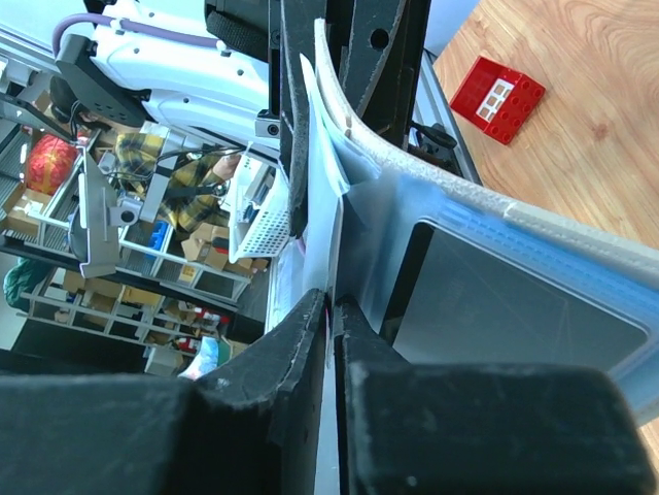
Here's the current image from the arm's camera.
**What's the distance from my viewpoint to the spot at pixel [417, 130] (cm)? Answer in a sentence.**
From the viewpoint of this photo, the spot at pixel [417, 130] is 55.2 cm away.

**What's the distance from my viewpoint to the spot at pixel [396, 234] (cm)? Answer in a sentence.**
From the viewpoint of this photo, the spot at pixel [396, 234] is 11.6 cm away.

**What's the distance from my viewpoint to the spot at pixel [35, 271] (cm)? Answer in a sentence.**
From the viewpoint of this photo, the spot at pixel [35, 271] is 437.5 cm away.

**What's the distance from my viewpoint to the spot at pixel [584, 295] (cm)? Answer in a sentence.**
From the viewpoint of this photo, the spot at pixel [584, 295] is 10.0 cm away.

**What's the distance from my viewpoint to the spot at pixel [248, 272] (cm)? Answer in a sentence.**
From the viewpoint of this photo, the spot at pixel [248, 272] is 434.7 cm away.

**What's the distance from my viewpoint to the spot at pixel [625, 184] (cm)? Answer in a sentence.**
From the viewpoint of this photo, the spot at pixel [625, 184] is 31.0 cm away.

